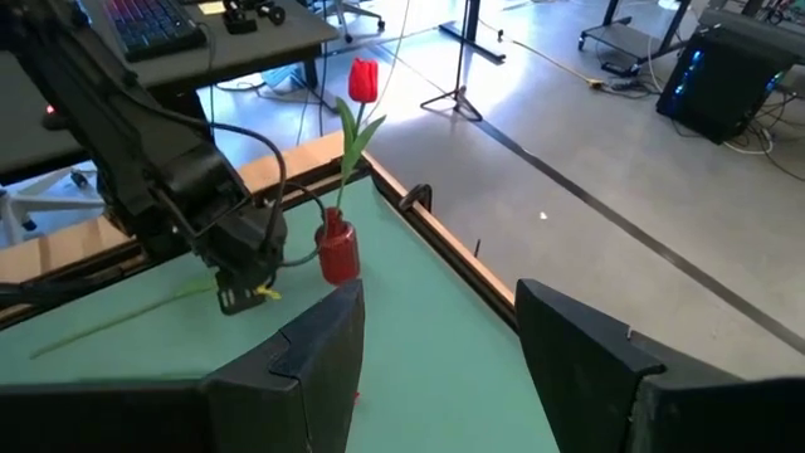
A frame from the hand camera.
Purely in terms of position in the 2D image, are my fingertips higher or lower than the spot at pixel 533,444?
higher
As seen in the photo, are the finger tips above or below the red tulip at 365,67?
below
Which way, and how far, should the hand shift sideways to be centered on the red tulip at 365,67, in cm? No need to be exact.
left 6cm
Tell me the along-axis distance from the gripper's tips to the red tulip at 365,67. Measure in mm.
366mm
